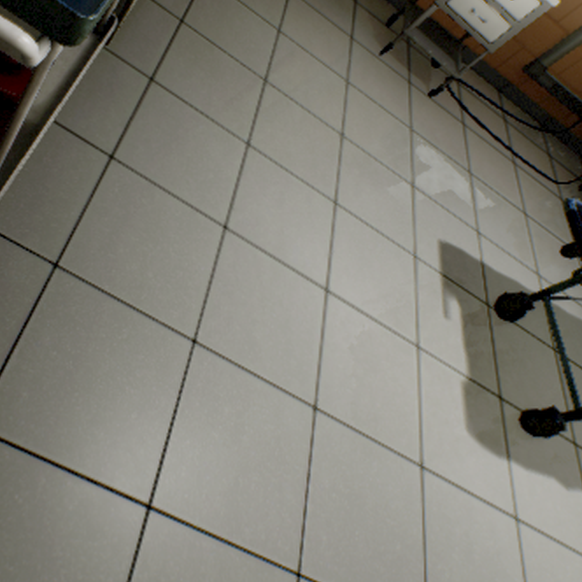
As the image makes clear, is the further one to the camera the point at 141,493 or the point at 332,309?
the point at 332,309

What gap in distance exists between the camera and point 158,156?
79.4 inches

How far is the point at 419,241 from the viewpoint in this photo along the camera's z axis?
2.95 meters

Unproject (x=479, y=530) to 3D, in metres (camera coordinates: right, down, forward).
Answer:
(0.64, 0.83, 2.33)

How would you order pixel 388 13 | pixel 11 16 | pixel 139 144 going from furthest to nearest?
pixel 388 13, pixel 139 144, pixel 11 16

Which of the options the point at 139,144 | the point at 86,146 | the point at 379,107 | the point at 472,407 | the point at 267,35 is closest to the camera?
the point at 86,146

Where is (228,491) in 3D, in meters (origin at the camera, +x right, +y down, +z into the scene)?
(-0.20, 0.56, 1.69)

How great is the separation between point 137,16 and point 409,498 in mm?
2179

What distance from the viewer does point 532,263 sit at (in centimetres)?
363

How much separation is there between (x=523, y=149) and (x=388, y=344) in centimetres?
271

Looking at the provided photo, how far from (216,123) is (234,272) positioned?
712 millimetres

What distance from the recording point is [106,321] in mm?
1620

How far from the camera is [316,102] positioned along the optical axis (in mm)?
2899

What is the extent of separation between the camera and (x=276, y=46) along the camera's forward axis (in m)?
2.89

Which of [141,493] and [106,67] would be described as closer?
[141,493]

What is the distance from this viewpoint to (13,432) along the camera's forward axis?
134 cm

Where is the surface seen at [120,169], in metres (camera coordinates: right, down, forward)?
(-0.61, -0.43, 1.87)

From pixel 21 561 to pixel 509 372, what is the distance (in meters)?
2.32

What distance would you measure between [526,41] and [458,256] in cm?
229

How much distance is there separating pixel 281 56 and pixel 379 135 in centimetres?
71

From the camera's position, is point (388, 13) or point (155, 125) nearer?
point (155, 125)

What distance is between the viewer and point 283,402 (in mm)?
1953

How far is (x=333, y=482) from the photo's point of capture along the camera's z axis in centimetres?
196
